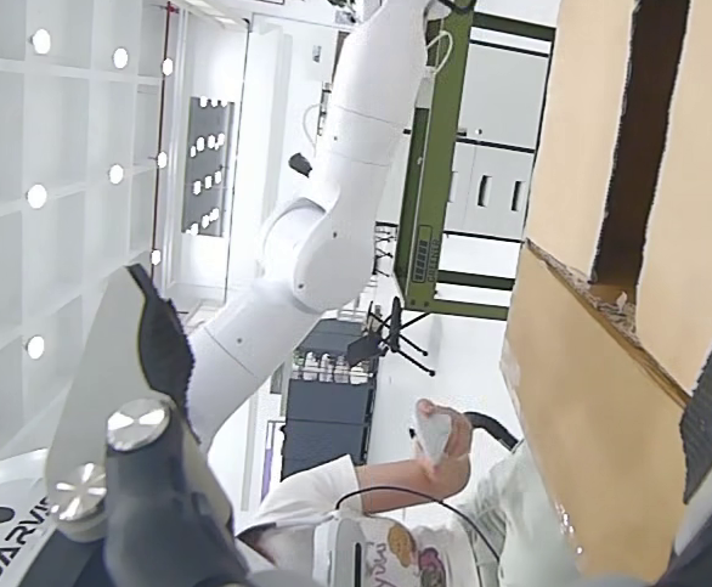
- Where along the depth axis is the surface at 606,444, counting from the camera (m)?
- roughly 0.295 m
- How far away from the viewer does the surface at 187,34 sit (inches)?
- roughly 285.9 in
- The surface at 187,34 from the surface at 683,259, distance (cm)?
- roughly 801.0 cm
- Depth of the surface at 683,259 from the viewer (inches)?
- roughly 9.5 in
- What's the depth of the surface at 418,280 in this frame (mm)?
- roughly 1083 mm
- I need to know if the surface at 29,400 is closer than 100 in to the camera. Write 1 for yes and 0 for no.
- 0
